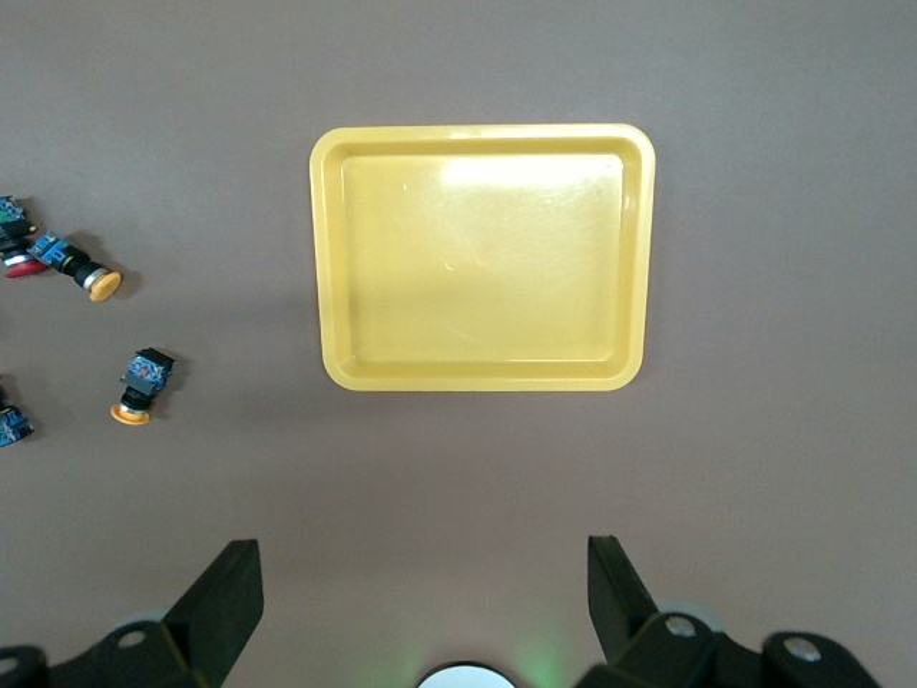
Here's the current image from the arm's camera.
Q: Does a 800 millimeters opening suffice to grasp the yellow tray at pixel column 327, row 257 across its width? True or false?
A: True
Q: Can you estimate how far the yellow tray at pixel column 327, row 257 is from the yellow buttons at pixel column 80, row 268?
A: Around 260 millimeters.
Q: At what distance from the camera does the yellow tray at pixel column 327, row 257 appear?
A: Its depth is about 560 millimeters.
